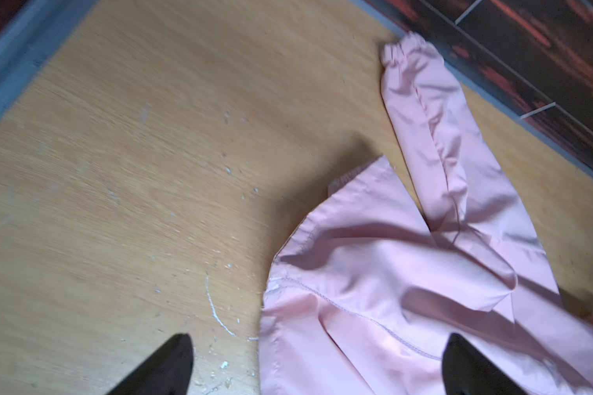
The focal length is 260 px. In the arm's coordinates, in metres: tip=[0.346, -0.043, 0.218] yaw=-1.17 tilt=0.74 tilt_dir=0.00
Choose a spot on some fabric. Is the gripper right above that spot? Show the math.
Fabric: at (382, 281)
Going straight down, the gripper lands at: (246, 289)
Error right in the image ≈ 0.120 m
Error up in the image ≈ 0.011 m
Image right, in the arm's axes = (cos(yaw), sin(yaw)) = (cos(-1.17), sin(-1.17)) = (0.390, -0.921)
Image up, in the arm's axes = (-sin(yaw), cos(yaw)) = (0.921, 0.390)
Move = error right * image right + error up * image up = 0.120 * (0.390, -0.921) + 0.011 * (0.921, 0.390) = (0.057, -0.106) m
New position = tip + move = (0.346, -0.043) + (0.057, -0.106) = (0.403, -0.149) m
Length of the move = sqrt(0.057^2 + (-0.106)^2) = 0.120 m
Lined up (within 0.02 m)? 0.120 >= 0.02, so no
